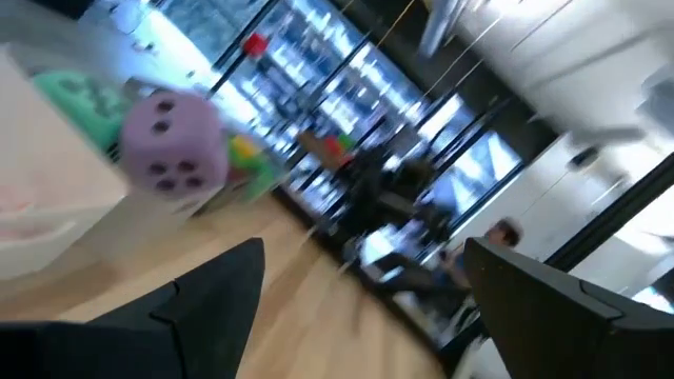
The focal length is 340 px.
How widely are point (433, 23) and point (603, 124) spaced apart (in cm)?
224.4

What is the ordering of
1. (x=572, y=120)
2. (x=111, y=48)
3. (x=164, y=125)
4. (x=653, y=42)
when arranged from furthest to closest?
(x=572, y=120)
(x=111, y=48)
(x=653, y=42)
(x=164, y=125)

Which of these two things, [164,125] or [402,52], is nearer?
[164,125]

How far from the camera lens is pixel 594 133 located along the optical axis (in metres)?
4.013

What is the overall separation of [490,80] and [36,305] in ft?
17.080

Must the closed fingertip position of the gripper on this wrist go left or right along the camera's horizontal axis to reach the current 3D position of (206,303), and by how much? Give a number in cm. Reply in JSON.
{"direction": "left", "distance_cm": 3.6}

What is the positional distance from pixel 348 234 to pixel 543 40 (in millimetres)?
3957

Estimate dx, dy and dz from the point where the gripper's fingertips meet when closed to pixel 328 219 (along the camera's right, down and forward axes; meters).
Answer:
(-0.036, 0.043, 0.689)

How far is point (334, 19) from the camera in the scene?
15.179 ft

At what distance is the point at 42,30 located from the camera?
2437 millimetres

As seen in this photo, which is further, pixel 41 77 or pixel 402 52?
pixel 402 52

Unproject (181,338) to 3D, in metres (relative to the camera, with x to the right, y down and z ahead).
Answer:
(-0.028, 0.025, 0.059)

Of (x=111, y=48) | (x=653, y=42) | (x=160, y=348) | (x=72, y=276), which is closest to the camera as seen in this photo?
(x=160, y=348)

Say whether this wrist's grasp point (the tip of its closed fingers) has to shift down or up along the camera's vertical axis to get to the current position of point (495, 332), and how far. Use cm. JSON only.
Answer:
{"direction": "down", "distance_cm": 1.8}

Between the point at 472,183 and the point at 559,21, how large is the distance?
2142 mm

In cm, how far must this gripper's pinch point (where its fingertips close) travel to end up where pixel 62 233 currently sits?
23.5

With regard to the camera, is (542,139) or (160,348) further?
(542,139)

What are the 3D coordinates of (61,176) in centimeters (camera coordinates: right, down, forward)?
(-21.7, -1.3, 26.4)

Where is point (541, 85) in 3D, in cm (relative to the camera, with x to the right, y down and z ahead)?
(248.3, -131.2, 414.5)

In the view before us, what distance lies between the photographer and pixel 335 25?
4634 millimetres

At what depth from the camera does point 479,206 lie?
4.697 metres

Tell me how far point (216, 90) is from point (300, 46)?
1.320 meters

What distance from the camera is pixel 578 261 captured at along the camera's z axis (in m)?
0.693

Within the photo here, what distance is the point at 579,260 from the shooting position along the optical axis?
69.3 centimetres

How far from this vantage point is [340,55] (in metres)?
4.665

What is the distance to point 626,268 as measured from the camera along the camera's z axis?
3.927 metres

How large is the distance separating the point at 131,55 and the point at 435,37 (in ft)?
10.639
